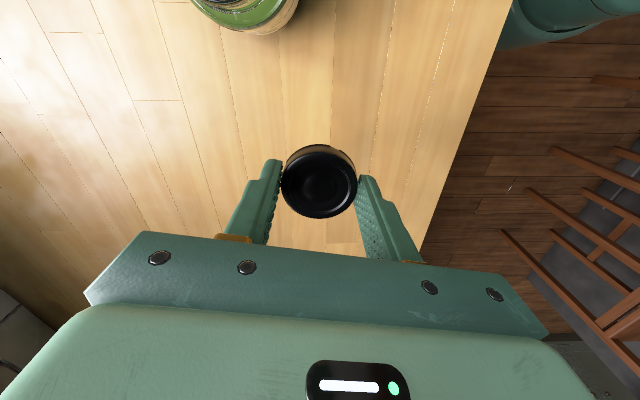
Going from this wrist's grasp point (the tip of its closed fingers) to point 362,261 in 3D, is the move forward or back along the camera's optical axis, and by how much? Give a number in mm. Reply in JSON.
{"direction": "back", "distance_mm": 85}

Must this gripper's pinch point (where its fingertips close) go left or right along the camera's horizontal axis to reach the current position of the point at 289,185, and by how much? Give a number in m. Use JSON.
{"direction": "left", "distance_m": 0.019}

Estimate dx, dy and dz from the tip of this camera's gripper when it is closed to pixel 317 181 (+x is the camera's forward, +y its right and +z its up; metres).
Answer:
(-0.010, -0.001, -0.002)

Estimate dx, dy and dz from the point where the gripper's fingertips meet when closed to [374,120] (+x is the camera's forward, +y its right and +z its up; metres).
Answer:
(0.055, 0.050, 0.059)

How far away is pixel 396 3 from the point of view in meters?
0.161

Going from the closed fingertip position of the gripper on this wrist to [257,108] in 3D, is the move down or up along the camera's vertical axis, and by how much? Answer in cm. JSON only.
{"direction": "up", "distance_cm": 6.6}

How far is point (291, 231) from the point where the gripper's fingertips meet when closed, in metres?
0.141

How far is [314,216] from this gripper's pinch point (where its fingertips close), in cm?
2.5

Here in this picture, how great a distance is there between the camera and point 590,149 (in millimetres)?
1222

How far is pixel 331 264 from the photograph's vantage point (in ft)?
0.211

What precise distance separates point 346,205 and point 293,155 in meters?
0.047

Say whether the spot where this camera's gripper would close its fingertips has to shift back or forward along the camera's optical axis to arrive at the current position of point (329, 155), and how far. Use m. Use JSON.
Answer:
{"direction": "back", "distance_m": 0.020}

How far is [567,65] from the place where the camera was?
0.994m

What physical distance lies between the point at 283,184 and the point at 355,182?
0.045 meters

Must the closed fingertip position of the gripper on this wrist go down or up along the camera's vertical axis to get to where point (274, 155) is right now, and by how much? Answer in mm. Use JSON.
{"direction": "up", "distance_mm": 30}

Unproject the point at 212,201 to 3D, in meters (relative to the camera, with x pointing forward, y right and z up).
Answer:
(0.251, -0.118, -0.002)

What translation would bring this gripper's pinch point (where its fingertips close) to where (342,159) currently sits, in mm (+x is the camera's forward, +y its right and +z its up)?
(-18, 14, 11)

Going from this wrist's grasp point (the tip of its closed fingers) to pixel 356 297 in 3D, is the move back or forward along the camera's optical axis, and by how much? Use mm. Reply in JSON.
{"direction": "back", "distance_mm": 95}

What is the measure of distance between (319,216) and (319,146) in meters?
0.047

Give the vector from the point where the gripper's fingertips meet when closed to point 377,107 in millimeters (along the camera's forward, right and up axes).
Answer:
(48, 51, 68)
